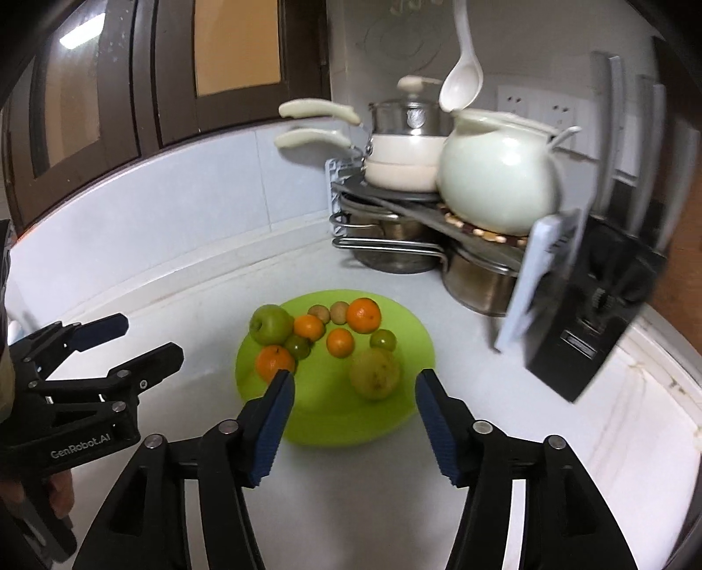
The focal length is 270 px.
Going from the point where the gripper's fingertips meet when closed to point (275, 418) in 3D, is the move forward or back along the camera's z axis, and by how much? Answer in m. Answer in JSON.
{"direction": "back", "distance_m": 0.040}

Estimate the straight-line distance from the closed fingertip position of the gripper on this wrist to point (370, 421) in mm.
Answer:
120

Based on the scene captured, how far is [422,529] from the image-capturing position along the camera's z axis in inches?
6.04

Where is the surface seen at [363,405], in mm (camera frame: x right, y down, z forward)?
(8, 99, 247)

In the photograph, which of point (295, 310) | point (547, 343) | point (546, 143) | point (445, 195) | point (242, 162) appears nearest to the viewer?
point (546, 143)

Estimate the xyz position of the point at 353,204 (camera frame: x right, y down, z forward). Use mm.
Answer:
(-2, -146, 389)

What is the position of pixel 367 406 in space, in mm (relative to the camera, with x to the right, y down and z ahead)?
(12, 99, 244)

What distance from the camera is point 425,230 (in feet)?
1.260

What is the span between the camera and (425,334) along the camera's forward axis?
0.301 meters

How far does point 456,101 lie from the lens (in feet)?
0.892

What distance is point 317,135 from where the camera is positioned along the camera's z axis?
370 mm

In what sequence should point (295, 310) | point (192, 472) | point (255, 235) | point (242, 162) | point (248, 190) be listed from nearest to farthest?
point (192, 472)
point (295, 310)
point (242, 162)
point (248, 190)
point (255, 235)

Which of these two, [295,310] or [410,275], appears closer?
[295,310]

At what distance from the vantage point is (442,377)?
27.5 centimetres

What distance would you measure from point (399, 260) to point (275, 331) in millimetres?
228

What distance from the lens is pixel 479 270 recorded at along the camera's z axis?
31.8 cm

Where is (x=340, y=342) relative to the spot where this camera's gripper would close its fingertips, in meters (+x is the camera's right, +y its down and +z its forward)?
(-0.016, 0.007, 0.160)

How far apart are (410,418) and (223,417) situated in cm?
19.2

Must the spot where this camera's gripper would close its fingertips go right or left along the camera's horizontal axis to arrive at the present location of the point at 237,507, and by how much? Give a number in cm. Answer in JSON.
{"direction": "left", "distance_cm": 2.8}

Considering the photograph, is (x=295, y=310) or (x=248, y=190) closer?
(x=295, y=310)

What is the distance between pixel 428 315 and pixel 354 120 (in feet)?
1.026

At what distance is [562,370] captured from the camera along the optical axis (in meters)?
0.225

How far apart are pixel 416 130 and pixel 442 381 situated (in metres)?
0.331

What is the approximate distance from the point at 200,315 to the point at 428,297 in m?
0.351

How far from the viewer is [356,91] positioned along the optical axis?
16.03 inches

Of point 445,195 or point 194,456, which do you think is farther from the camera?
point 445,195

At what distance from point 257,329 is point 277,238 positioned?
0.856 feet
